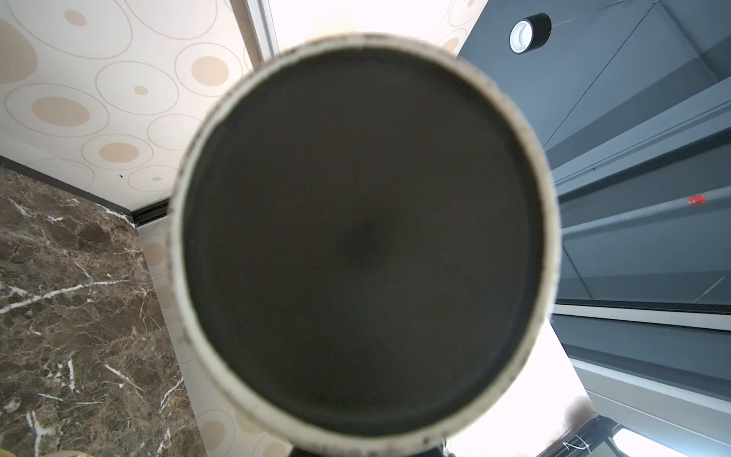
Compute the depth of the spot at pixel x=65, y=395 in camera coordinates. (Unit: centimeters) Number only.

33.2

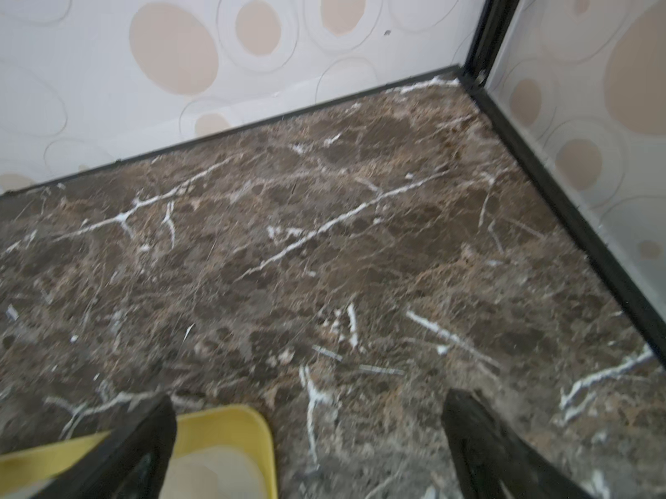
Compute the depth of the spot at pixel x=423, y=416 in camera coordinates. (Unit: centimeters) Number only.

24.2

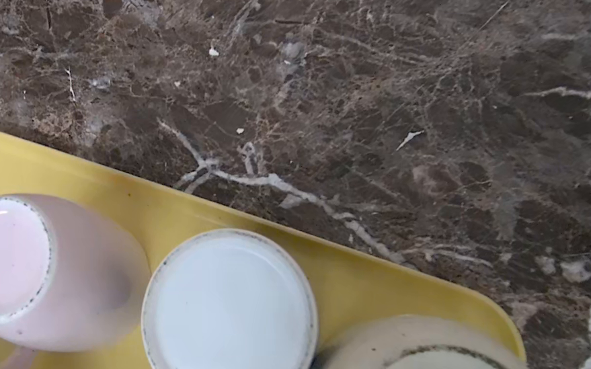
Compute the depth of the spot at pixel x=252, y=341 in camera coordinates. (Unit: centimeters) Number only.

16.6

